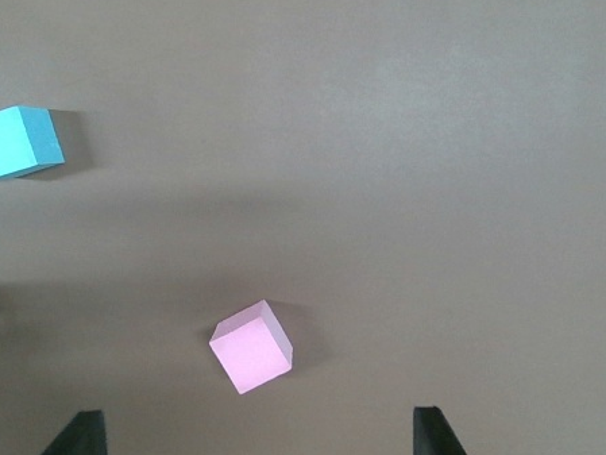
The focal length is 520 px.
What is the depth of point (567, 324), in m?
0.557
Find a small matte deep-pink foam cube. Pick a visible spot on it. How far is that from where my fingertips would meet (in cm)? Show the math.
Where the fingertips would meet: at (261, 415), depth: about 16.4 cm
Small matte deep-pink foam cube: at (253, 347), depth: about 50.7 cm
Forward = object depth - fingertip depth = 50.7 - 16.4 = 34.3 cm
Right of the fingertips: about -3.1 cm
Down from the fingertips: about 5.9 cm
Straight-line distance = sqrt(forward^2 + right^2 + down^2) = sqrt(34.3^2 + (-3.1)^2 + 5.9^2) = 34.9 cm
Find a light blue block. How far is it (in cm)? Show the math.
Location: (12, 142)
Edge pixels: (2, 111), (23, 174)
Size in pixels = sqrt((23 - 2)^2 + (174 - 111)^2) = 66 px
Physical size: about 6.2 cm
Distance from the camera = focal length * physical size / size in pixels = 520 * 6.2 / 66 = 48.8 cm
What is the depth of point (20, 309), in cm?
58.5
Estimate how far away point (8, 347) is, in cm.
59.2
